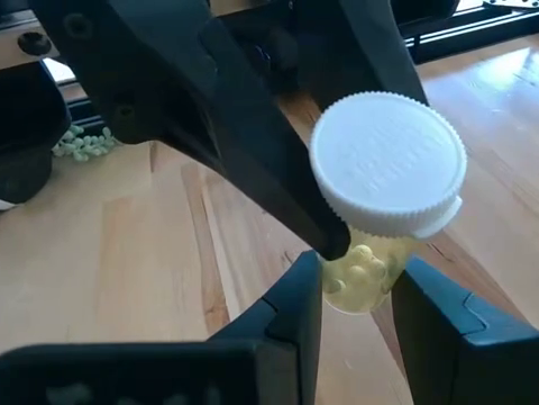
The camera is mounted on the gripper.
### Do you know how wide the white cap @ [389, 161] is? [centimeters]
approx. 2.5 centimeters

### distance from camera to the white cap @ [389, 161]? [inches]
approx. 2.3 inches

